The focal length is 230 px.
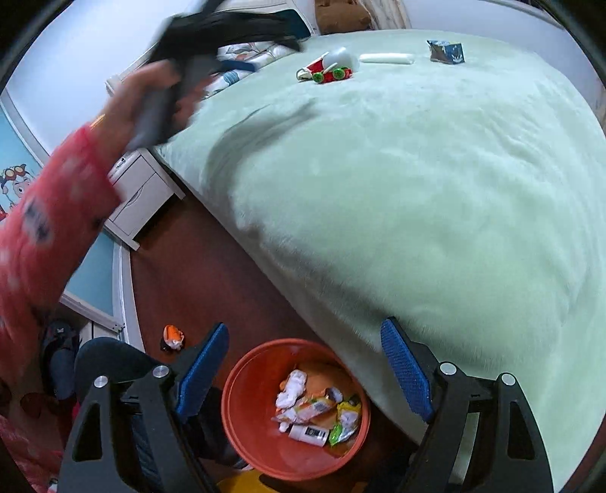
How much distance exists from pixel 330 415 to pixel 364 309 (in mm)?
377

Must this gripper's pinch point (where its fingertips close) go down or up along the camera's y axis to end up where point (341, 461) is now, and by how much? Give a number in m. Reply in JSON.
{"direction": "down", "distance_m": 0.232}

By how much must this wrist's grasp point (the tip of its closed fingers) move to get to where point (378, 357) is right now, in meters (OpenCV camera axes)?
(0.045, 0.023, 0.004)

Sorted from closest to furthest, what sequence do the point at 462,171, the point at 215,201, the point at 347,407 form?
the point at 462,171
the point at 215,201
the point at 347,407

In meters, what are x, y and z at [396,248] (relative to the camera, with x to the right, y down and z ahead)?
(0.045, -0.007, 0.108)

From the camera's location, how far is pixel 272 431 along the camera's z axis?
0.395 m

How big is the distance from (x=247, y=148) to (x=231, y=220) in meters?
0.082

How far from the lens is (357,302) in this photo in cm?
12.5

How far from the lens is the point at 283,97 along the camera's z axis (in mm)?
307

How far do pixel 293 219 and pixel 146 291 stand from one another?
1232mm

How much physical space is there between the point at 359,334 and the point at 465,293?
0.235 ft

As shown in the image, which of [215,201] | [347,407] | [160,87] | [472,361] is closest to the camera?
[472,361]

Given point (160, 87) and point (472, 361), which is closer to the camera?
point (472, 361)

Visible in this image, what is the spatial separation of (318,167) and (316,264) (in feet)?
0.236

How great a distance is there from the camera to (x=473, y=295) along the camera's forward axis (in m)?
0.083

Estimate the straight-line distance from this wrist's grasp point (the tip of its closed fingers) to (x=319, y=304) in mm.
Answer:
38

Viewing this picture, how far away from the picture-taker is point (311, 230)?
0.140 m

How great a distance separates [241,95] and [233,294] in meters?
0.651

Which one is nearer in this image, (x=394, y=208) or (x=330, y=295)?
(x=394, y=208)

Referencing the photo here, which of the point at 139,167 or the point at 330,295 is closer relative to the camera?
the point at 330,295

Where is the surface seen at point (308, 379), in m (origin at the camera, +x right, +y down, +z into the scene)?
(0.007, 0.233, 0.432)

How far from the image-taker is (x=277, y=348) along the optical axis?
0.372 m

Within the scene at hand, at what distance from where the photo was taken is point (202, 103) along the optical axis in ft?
2.720

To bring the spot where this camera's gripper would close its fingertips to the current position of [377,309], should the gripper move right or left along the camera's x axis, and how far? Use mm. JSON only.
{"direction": "right", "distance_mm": 36}

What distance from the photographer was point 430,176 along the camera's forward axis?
0.381 ft

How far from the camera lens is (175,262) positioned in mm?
1057

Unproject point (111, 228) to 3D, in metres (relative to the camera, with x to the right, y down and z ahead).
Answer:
(-1.281, -0.233, 1.143)
